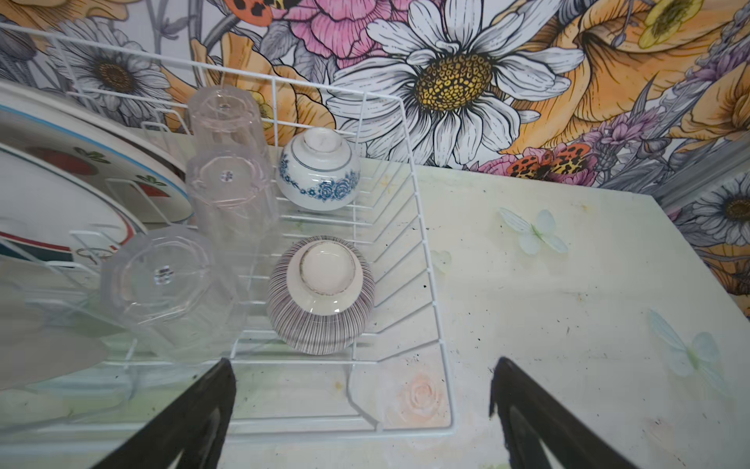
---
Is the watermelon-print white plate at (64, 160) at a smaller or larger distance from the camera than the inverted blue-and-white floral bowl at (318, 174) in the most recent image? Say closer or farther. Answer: closer
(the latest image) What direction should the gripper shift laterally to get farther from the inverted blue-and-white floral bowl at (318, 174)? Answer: right
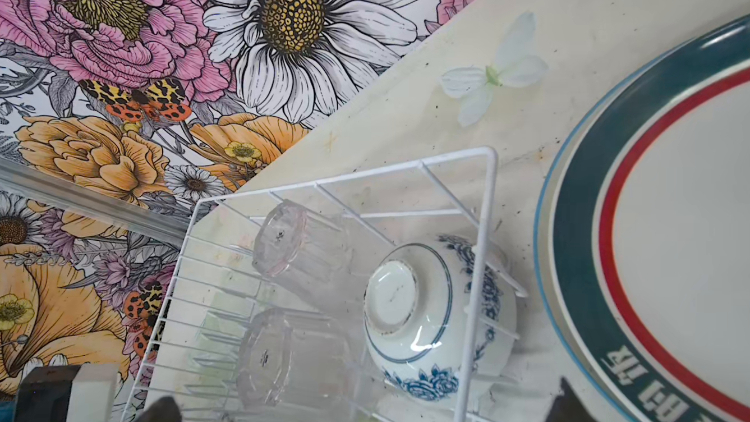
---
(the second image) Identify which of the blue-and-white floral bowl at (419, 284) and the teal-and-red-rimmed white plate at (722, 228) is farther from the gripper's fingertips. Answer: the teal-and-red-rimmed white plate
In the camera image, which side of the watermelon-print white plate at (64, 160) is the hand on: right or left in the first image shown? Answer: right
